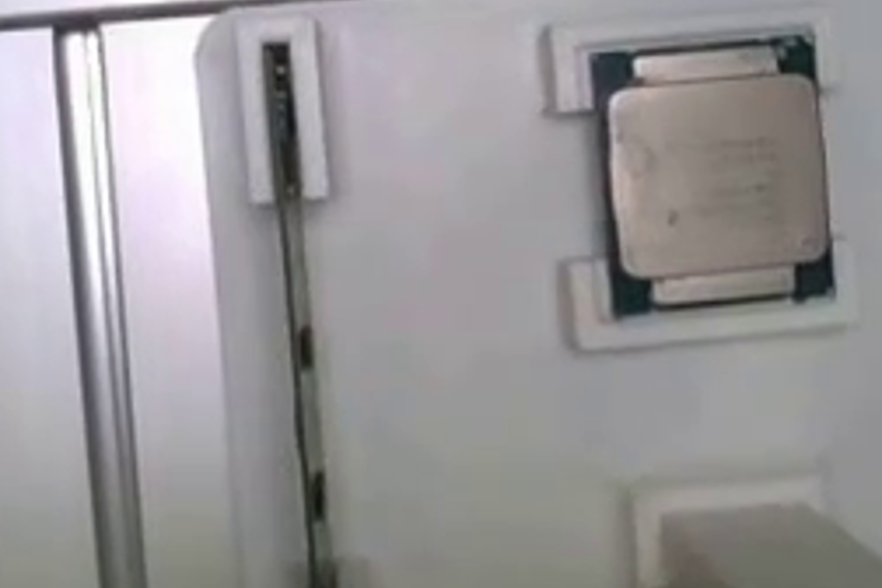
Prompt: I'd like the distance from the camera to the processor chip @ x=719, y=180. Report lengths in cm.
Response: 26.9 cm

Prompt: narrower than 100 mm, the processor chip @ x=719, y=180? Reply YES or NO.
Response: YES

